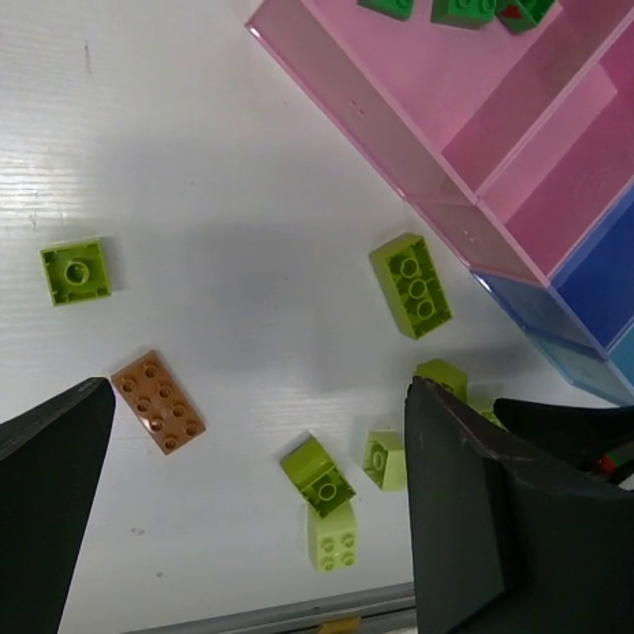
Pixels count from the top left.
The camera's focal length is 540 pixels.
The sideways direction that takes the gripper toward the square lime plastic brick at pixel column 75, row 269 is left.
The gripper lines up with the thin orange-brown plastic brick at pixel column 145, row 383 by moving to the left.
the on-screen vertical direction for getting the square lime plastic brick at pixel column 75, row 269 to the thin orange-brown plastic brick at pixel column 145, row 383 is down
